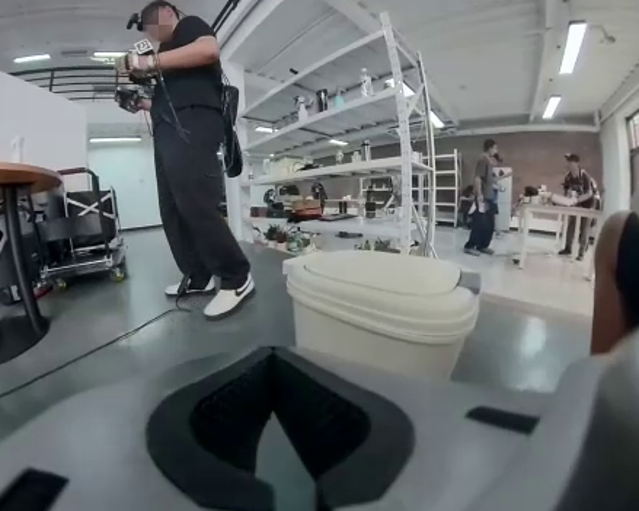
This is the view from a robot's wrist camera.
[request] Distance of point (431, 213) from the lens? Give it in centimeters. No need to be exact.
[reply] 170 cm
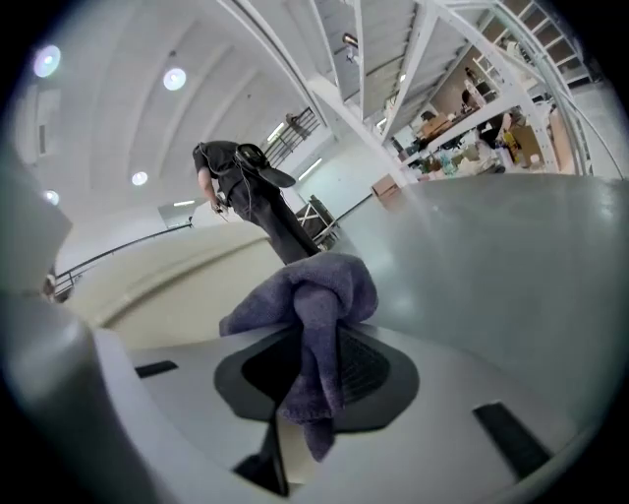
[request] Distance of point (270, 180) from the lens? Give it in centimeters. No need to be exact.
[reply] 96 cm
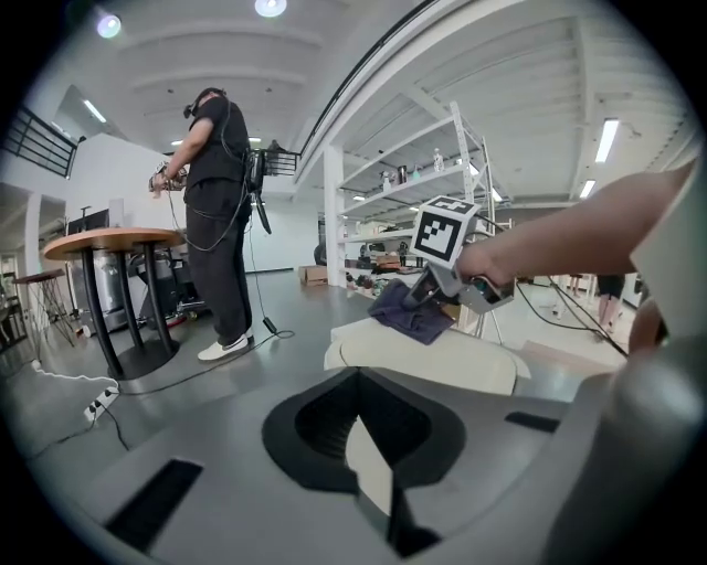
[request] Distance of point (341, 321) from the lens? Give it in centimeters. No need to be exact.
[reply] 134 cm
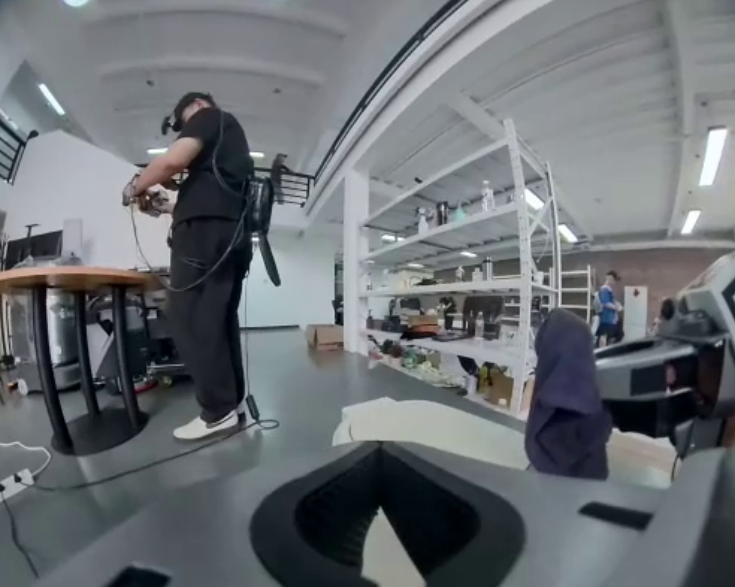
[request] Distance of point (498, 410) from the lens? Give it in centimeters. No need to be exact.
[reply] 109 cm
